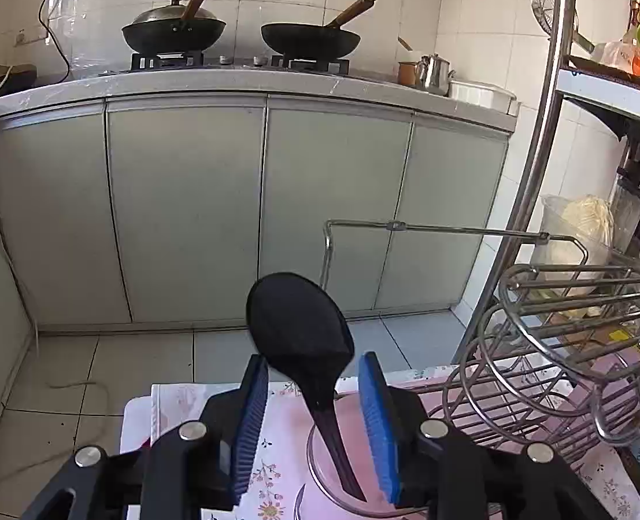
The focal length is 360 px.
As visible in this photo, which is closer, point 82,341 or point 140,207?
point 140,207

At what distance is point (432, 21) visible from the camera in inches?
49.58

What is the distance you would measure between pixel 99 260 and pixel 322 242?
0.65 meters

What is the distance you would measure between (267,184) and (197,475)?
0.87 meters

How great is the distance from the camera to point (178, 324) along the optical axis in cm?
104.5

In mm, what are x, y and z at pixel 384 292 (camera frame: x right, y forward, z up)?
(221, 1200, -110)

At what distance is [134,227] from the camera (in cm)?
84.8

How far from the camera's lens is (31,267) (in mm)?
797

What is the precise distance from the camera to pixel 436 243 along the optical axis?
1.15 m

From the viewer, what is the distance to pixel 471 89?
1022 millimetres

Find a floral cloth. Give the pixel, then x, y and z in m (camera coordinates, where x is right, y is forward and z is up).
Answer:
(254, 511), at (-0.053, 0.232, -0.203)

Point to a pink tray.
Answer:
(352, 517)

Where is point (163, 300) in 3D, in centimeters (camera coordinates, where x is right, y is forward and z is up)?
(-46.5, 98.6, -11.8)

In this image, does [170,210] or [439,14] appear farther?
[439,14]

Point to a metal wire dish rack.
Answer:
(589, 343)

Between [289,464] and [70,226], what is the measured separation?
87.0 centimetres

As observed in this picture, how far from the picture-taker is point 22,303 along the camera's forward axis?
0.83 m

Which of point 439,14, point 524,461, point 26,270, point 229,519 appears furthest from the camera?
point 439,14

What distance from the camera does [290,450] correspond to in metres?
0.29

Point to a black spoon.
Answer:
(300, 326)

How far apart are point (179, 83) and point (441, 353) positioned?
3.760 ft
